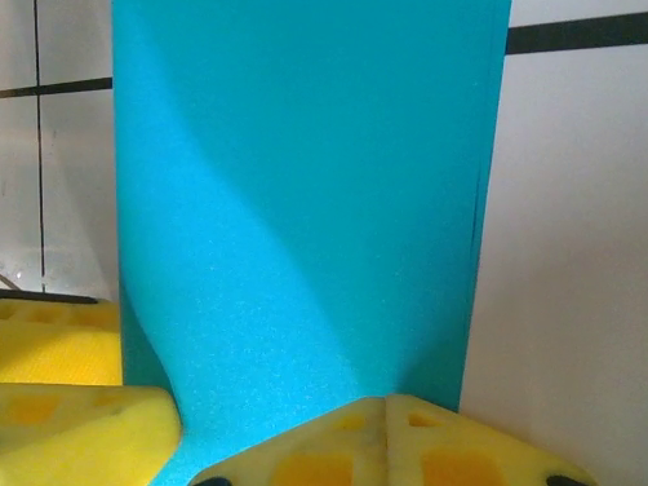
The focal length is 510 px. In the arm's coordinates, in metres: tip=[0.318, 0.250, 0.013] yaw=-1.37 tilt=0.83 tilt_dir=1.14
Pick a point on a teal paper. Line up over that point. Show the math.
Teal paper: pixel (306, 67)
Going straight down, the gripper lands at: (397, 418)
Gap right in the picture: about -0.012 m
Gap up in the picture: about 0.067 m
Picture right, in the arm's axes = (cos(yaw), sin(yaw)) = (cos(-1.37), sin(-1.37)) = (0.199, -0.980)
Picture up, in the arm's axes = (-sin(yaw), cos(yaw)) = (0.980, 0.199)
Move = gap right * picture right + gap up * picture up = -0.012 * (0.199, -0.980) + 0.067 * (0.980, 0.199) = (0.063, 0.025) m
Target = tip + move = (0.318, 0.250) + (0.063, 0.025) = (0.381, 0.275) m
Length of the move = sqrt(0.063^2 + 0.025^2) = 0.068 m
Lined up before the move (within 0.02 m)? 0.068 >= 0.02, so no
